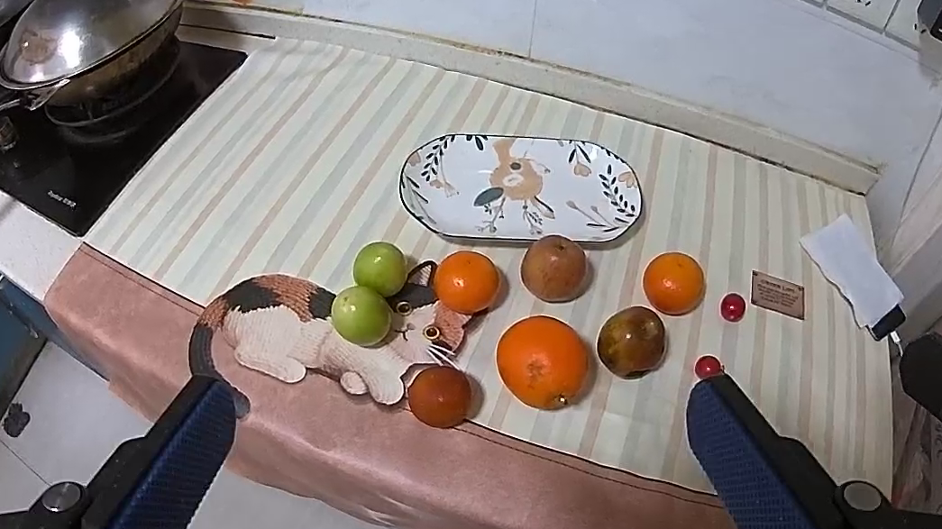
Operator: Can you tell me if the dark red fruit at [442, 396] is too wide for a gripper that opens to 2 centimeters?
Robot: Yes.
Operator: With respect to the patterned oval plate at [520, 189], does the dark red fruit at [442, 396] appear down or up in the frame?
Robot: Down.
Operator: So to get the dark red fruit at [442, 396] to the patterned oval plate at [520, 189], are we moving it closer to the camera or farther from the camera?
Robot: Farther.
